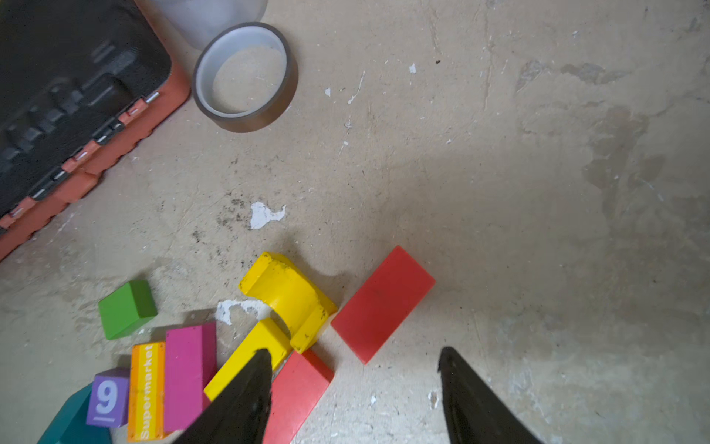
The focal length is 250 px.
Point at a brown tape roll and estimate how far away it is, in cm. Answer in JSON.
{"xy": [245, 36], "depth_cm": 22.5}
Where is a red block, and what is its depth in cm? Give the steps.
Location: (400, 282)
Opposite edges: (347, 344), (417, 263)
Span in pixels = sqrt((417 - 347)^2 + (344 - 263)^2) = 107 px
Actual span: about 6.0 cm
Depth = focal length * actual span / span in pixels = 250 * 6.0 / 107 = 14.0 cm
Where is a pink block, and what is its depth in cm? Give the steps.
Location: (190, 343)
Opposite edges: (165, 376), (212, 377)
Span in pixels = sqrt((212 - 165)^2 + (377 - 376)^2) = 47 px
Actual span: about 3.2 cm
Depth = focal length * actual span / span in pixels = 250 * 3.2 / 47 = 17.0 cm
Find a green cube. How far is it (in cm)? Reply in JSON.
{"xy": [127, 309], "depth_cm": 18.7}
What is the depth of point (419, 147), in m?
0.189
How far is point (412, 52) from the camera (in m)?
0.206
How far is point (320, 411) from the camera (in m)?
0.168
